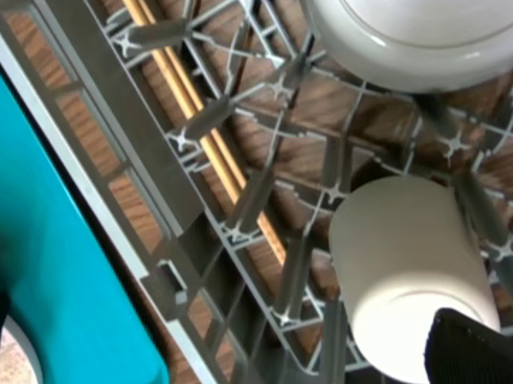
**Camera view: the white cup at pixel (406, 257) left or right of the gripper? Format: JSON**
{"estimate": "right"}

**How far is the white cup at pixel (406, 257) from where the picture was taken in centimeters? Format: JSON**
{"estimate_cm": 18.9}

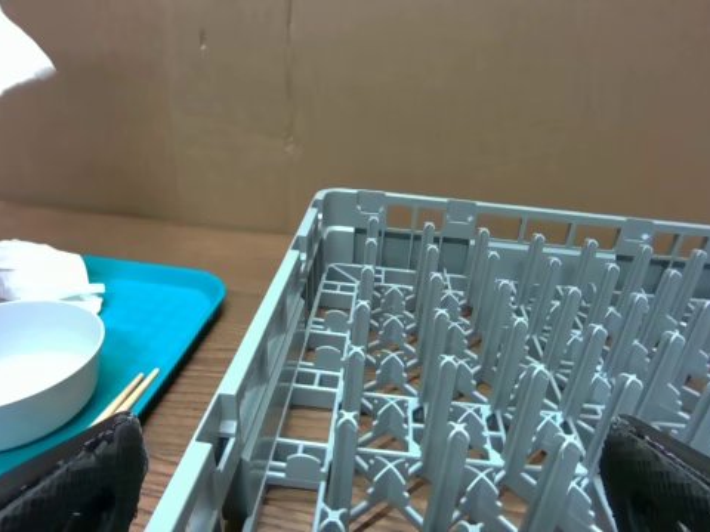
**Camera view: the bowl at pixel (2, 362) left or right of the gripper? Format: JSON**
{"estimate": "left"}

**How far is the bowl at pixel (2, 362) from where the picture was taken in centimeters? Format: JSON**
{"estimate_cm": 34.6}

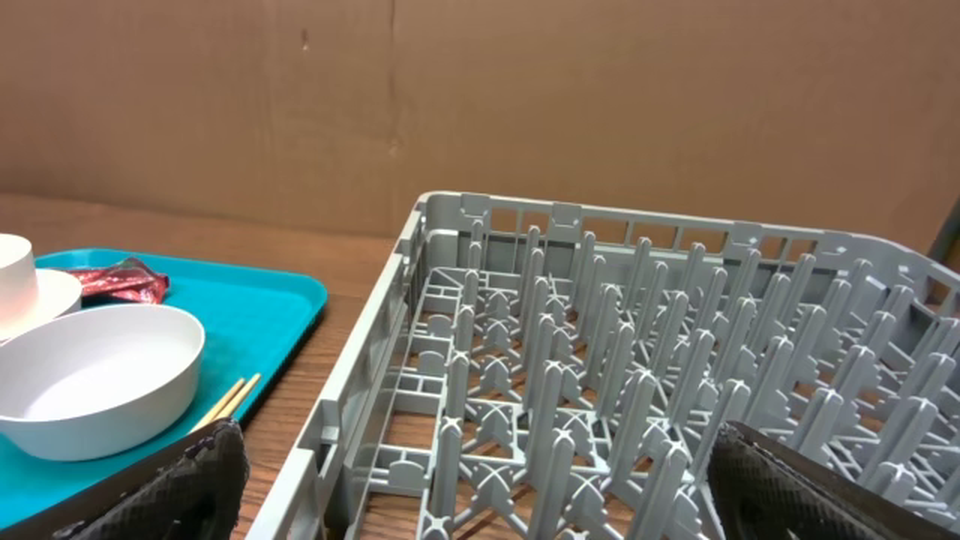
**Camera view: the bowl at pixel (101, 368) left or right of the gripper? Format: JSON**
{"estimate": "left"}

**How far is the bowl at pixel (101, 368) from where the picture was taken in centimeters? Format: JSON**
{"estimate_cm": 34.6}

